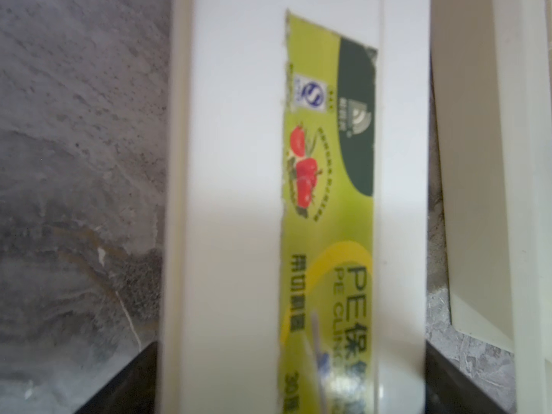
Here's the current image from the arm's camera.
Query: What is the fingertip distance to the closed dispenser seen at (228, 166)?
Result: Around 0.069 m
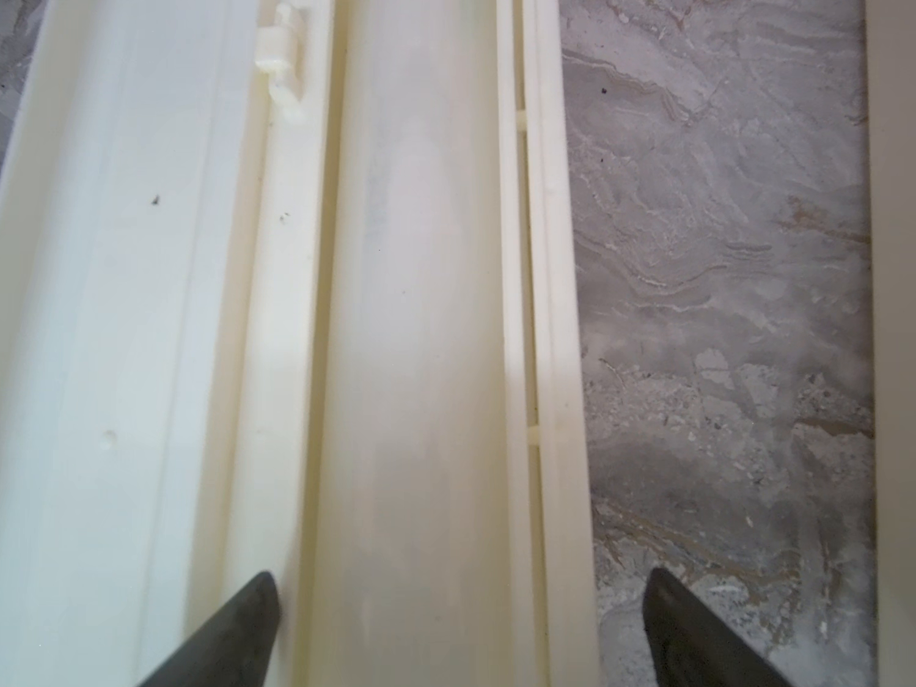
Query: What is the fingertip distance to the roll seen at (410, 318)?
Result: Around 0.067 m
